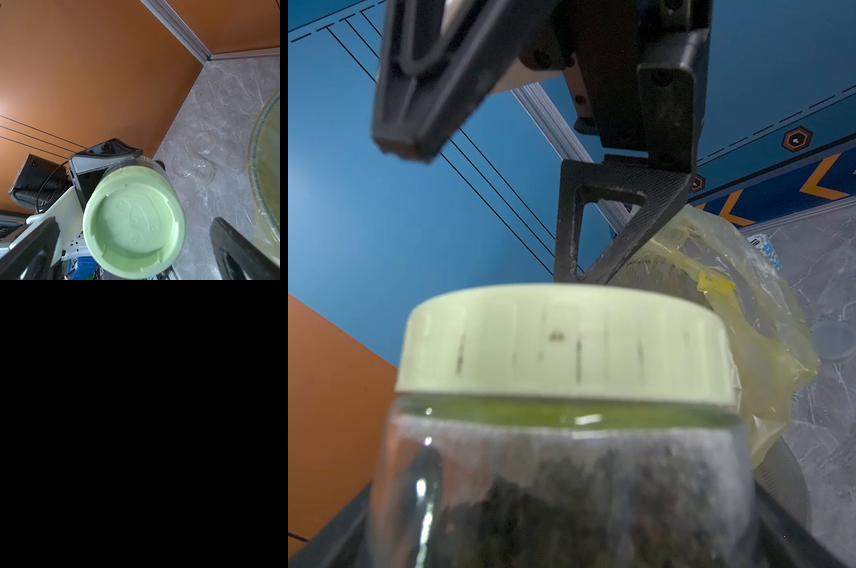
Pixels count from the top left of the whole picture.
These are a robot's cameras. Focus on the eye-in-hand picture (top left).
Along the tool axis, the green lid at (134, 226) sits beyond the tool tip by 0.7 in.
